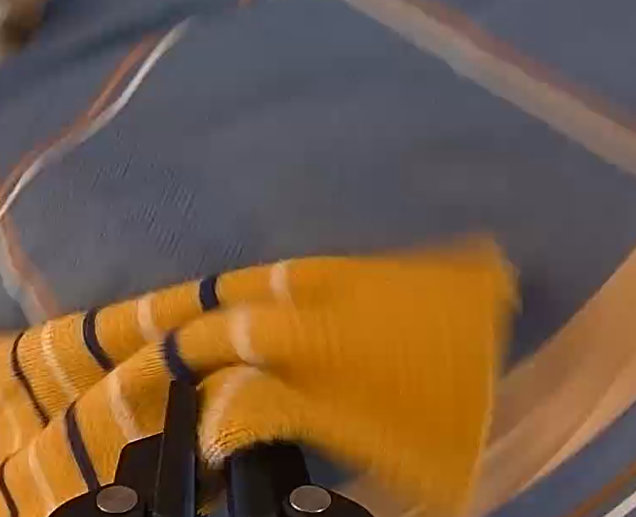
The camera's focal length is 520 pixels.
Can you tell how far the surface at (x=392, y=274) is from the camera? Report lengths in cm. That's 12.4 centimetres.
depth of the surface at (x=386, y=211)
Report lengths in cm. Close to 14.8 centimetres.
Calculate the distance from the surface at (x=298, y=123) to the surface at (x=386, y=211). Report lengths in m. I get 0.046 metres.
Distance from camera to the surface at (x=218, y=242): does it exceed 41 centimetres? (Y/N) N
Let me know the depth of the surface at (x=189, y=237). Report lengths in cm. Estimated at 17.0 centimetres.
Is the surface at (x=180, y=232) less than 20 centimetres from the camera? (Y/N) Y
